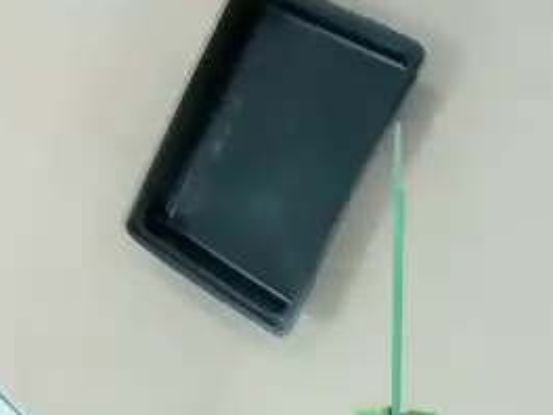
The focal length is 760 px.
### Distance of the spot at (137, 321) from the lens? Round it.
About 21 inches.

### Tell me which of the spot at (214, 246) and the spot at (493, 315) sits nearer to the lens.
The spot at (493, 315) sits closer.

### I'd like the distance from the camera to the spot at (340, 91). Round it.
Its depth is about 18 inches.

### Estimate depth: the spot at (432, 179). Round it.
Looks like 17 inches.

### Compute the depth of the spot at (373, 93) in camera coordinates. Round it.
18 inches.

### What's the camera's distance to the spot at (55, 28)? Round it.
23 inches or so.

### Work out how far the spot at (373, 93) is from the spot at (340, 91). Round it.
Approximately 1 inch.

